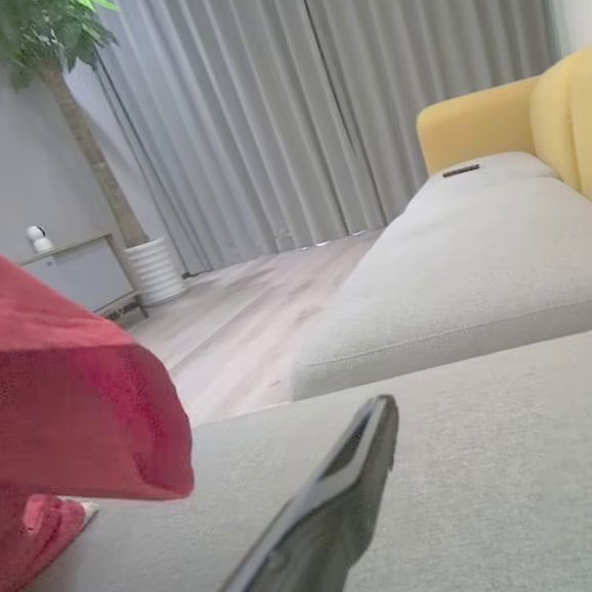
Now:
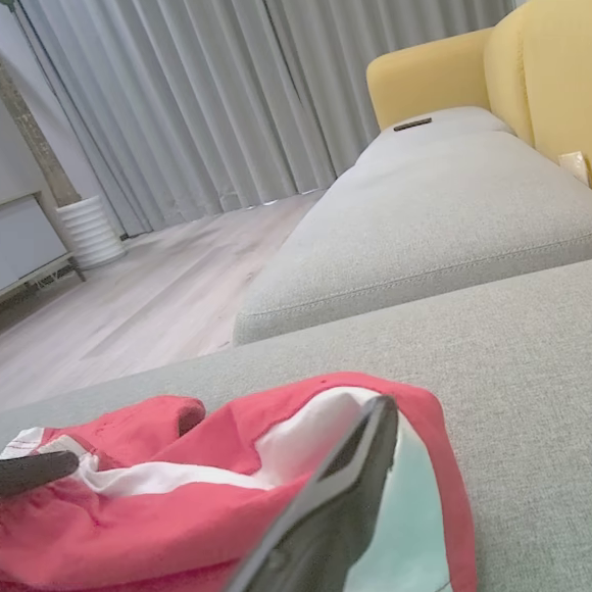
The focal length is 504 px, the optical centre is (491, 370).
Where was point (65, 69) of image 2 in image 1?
[140, 122]
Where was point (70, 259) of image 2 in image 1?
[136, 297]
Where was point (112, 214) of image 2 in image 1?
[176, 254]
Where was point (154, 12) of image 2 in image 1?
[222, 69]
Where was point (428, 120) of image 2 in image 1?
[476, 166]
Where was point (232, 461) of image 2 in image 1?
hidden
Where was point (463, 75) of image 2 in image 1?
[509, 121]
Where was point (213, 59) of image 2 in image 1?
[274, 111]
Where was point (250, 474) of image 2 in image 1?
hidden
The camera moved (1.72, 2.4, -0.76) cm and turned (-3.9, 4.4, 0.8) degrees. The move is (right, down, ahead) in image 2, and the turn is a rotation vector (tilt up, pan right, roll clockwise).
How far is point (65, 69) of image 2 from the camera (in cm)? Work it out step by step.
Same point in image 1: (140, 122)
Lens distortion: too large to triangulate
Estimated depth ≈ 306.0 cm
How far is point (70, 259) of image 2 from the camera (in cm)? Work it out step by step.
Same point in image 1: (136, 297)
Lens distortion: too large to triangulate
Estimated depth ≈ 263.4 cm
